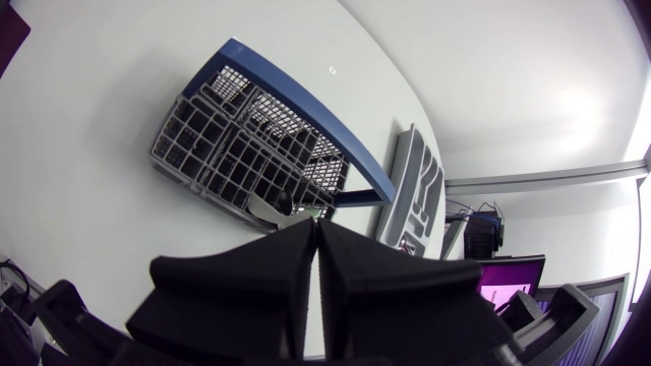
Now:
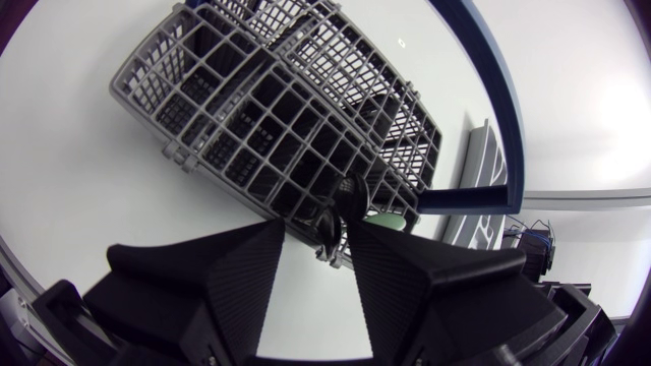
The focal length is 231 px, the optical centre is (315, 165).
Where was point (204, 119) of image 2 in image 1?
[206, 168]
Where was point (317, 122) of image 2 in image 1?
[265, 161]
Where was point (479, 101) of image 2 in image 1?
[409, 107]
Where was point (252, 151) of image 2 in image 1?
[233, 183]
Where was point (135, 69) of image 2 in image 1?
[163, 142]
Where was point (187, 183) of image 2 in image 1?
[181, 200]
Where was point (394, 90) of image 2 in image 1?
[314, 130]
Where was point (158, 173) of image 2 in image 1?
[160, 196]
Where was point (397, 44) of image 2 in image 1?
[328, 72]
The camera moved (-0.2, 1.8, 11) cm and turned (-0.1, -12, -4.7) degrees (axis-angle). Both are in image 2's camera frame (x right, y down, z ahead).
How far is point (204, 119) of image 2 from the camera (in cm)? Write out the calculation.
Match in image 1: (206, 168)
Lens distortion: too large to triangulate
Depth by eye ≈ 10.5 cm
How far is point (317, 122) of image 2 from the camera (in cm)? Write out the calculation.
Match in image 1: (265, 161)
Lens distortion: small
Corrected for the turn = (265, 161) rotated by (0.1, 12, 4.7) degrees = (315, 159)
Disparity in y = 159 - 122 = 37 px
Pixels from centre = 159 - 165 = -6 px
Depth = (focal length · move down - pixels from centre · move ahead) / disparity = (231 · 1.8 - (-6) · 11) / 37 = (415.8 - (-66)) / 37 = 481.8 / 37 = 13.0 cm
